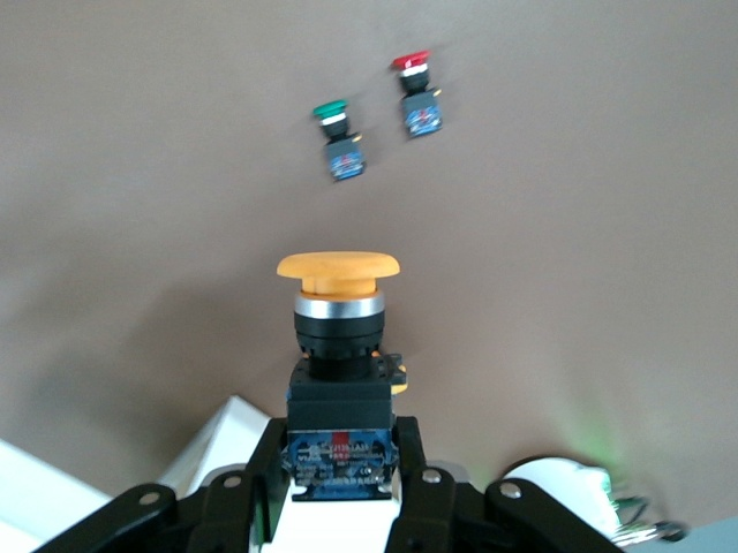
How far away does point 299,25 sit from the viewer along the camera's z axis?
1.471ft

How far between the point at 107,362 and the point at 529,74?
639 millimetres

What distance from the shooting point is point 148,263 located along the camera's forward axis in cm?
55.2

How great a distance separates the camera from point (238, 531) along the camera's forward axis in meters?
0.09

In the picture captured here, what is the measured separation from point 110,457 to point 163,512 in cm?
70.6

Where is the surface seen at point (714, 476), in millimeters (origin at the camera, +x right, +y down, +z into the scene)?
(519, 301, 670)

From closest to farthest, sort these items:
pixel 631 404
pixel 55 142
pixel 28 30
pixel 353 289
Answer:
1. pixel 353 289
2. pixel 28 30
3. pixel 55 142
4. pixel 631 404

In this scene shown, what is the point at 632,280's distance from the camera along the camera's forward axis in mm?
549

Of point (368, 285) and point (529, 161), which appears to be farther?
point (529, 161)

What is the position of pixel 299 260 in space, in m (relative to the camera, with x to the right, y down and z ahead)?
(-0.023, -0.006, 0.142)

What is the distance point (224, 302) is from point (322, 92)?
284mm

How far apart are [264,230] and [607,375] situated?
0.49m

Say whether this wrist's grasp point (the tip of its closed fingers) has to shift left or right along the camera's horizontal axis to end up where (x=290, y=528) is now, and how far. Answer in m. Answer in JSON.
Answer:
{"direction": "left", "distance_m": 0.083}

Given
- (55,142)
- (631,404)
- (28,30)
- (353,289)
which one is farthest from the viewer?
(631,404)

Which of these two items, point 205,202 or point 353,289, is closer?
point 353,289

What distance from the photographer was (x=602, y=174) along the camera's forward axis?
500 mm

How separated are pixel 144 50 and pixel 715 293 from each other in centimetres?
72.1

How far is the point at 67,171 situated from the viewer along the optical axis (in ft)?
1.67

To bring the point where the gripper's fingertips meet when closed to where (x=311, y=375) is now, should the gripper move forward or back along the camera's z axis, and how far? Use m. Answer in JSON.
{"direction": "back", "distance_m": 0.019}

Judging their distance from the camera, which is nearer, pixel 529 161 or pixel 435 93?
pixel 435 93

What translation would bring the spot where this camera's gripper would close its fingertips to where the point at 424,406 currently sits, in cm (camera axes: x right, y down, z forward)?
(8.6, 12.1, 46.5)

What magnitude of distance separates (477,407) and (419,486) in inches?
21.59

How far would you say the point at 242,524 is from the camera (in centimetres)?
9.4

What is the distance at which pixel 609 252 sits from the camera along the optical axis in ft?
1.76

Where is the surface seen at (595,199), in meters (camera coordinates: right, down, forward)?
(0.258, -0.090, 0.511)

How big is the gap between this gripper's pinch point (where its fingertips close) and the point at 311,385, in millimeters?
38

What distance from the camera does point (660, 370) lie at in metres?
0.60
